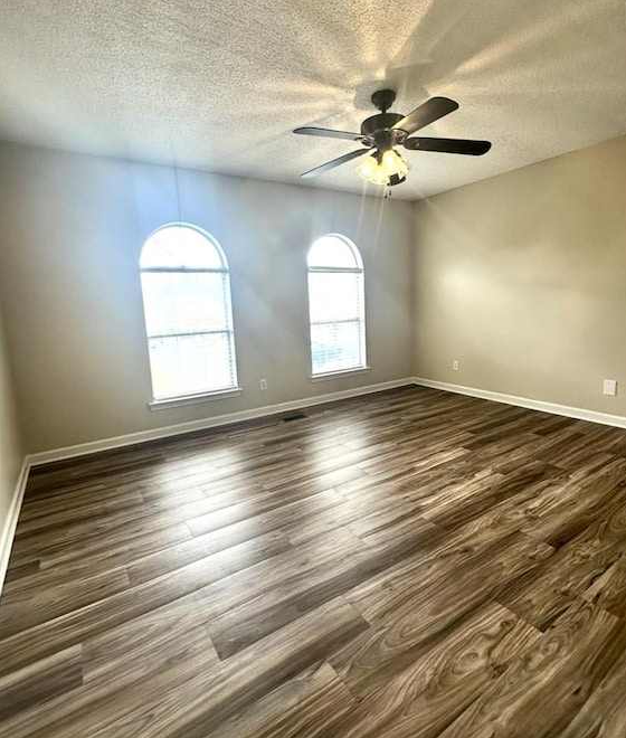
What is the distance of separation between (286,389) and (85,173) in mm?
2876

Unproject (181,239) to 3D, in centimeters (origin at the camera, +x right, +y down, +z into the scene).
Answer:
(-136, -133, 407)

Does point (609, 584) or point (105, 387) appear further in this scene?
point (105, 387)

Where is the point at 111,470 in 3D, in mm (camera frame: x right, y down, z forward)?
(-1690, 857, 3228)

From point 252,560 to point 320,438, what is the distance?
179cm

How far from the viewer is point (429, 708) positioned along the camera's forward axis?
3.93ft

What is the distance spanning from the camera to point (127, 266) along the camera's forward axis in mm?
3736

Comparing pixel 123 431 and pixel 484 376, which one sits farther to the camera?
pixel 484 376

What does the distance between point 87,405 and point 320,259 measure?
10.1 feet

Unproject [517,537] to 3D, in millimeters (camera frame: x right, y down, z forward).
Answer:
(1124, 929, 2052)

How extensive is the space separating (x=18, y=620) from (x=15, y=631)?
7cm

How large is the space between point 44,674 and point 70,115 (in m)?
3.32

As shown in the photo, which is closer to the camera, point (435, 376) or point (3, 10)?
point (3, 10)

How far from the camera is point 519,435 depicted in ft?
11.6

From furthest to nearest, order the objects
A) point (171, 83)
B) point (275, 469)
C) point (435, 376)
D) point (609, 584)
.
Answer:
point (435, 376), point (275, 469), point (171, 83), point (609, 584)

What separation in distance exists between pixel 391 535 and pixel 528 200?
395 centimetres

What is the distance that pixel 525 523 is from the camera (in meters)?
2.17

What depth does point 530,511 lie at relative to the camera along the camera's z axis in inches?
90.1

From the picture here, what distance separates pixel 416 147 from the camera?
256 cm

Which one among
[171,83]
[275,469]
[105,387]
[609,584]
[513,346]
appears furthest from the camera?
[513,346]

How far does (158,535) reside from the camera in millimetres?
2270

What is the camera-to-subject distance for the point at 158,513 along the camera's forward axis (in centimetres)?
252

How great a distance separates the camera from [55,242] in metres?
3.41
